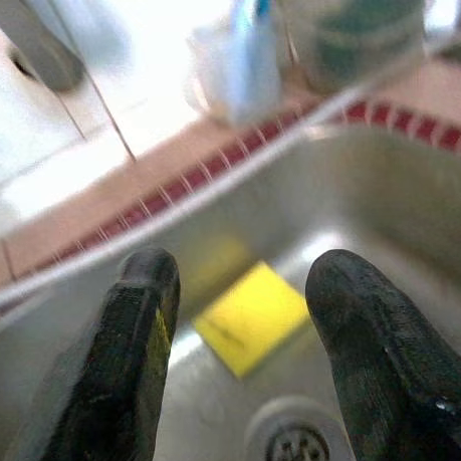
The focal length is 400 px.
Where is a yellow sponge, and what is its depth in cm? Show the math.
Pixel: (244, 325)
Opposite edges: (215, 351), (288, 286)
Size in pixels = √((288 - 215)² + (351 - 286)²) = 98 px
Physical size ≈ 9.3 cm
Distance = focal length × physical size / size in pixels = 400 × 9.3 / 98 = 38.0 cm
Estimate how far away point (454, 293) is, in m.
0.343
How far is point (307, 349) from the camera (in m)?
0.377
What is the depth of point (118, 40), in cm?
32.2
